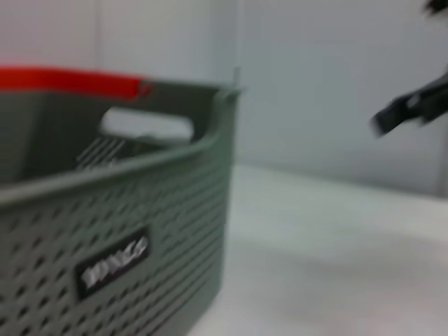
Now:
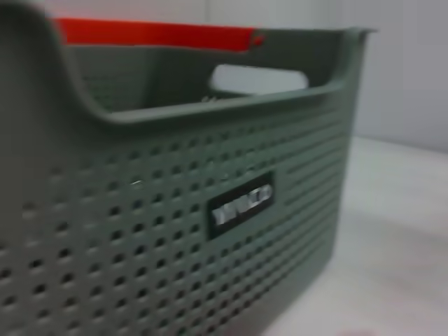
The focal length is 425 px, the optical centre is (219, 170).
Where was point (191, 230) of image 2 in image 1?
[59, 295]
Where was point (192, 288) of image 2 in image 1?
out of view
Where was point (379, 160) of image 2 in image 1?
[275, 187]
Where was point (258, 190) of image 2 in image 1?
[133, 245]
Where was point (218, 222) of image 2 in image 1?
[89, 283]
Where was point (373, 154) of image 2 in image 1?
[270, 180]
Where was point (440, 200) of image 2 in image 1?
[323, 225]
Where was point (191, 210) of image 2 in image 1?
[58, 276]
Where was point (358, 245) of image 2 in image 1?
[247, 275]
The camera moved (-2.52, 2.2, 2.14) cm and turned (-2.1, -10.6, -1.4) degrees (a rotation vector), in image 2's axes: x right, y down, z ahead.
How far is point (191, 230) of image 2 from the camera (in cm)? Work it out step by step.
Same point in image 1: (59, 295)
Lens distortion: small
With the camera's turn undone = (59, 295) rotated by (2.1, 10.6, 1.4) degrees = (142, 270)
Shift in x = 142 - 191 = -49 px
Pixels from centre = 142 - 219 = -77 px
Depth = (focal length · move right - pixels from centre · move ahead) / shift = (425 · (-2.52) - (-77) · 2.14) / (-49) = (-1071 - (-164.78)) / (-49) = -906.22 / (-49) = 18.5 cm
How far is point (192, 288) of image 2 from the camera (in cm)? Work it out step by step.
Same point in image 1: out of view, so can't triangulate
Depth ≈ 20.3 cm
